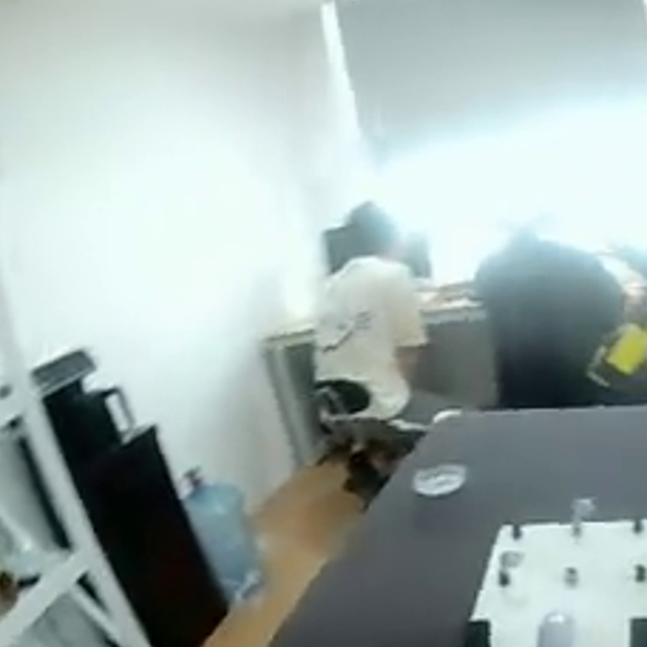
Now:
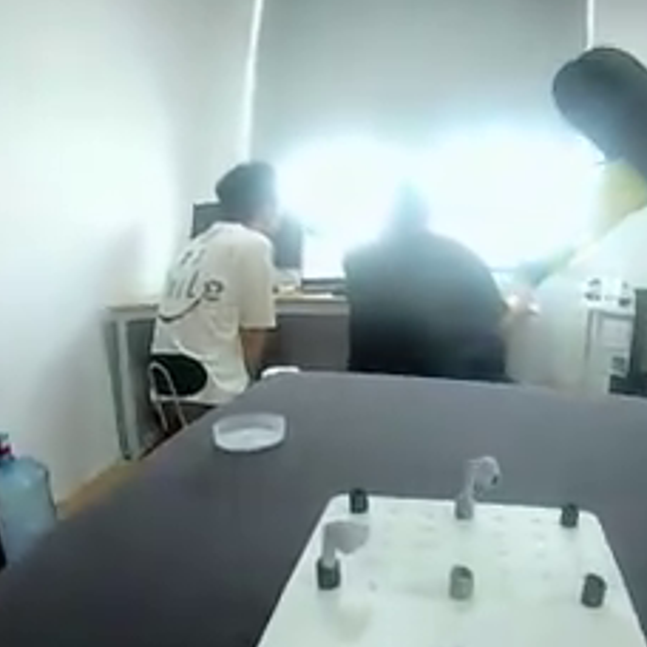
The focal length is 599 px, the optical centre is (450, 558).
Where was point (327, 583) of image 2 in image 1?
[503, 583]
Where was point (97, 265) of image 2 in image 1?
[247, 303]
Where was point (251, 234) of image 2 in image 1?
[388, 265]
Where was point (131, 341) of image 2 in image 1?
[291, 365]
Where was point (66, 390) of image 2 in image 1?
[242, 418]
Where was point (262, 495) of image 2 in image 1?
[457, 529]
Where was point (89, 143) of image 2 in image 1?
[211, 197]
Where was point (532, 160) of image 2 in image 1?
[625, 143]
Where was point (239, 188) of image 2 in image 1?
[368, 225]
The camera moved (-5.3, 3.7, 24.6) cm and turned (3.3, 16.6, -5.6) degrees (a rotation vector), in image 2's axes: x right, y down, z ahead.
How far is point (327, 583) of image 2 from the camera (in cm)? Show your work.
In image 1: (503, 583)
Lens distortion: small
With the camera's turn undone = (503, 583) rotated by (-3.3, -16.6, 5.6) degrees = (323, 615)
Parallax in y = 615 - 583 = 32 px
Pixels from centre = 615 - 558 = 57 px
Depth = (focal length * move down - pixels from centre * move ahead) / parallax = (599 * 3.7 - 57 * 24.6) / 32 = (2216.3 - 1402.2) / 32 = 814.1 / 32 = 25.4 cm
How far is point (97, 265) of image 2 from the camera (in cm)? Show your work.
In image 1: (247, 303)
Lens distortion: too large to triangulate
Depth by eye: about 187.5 cm
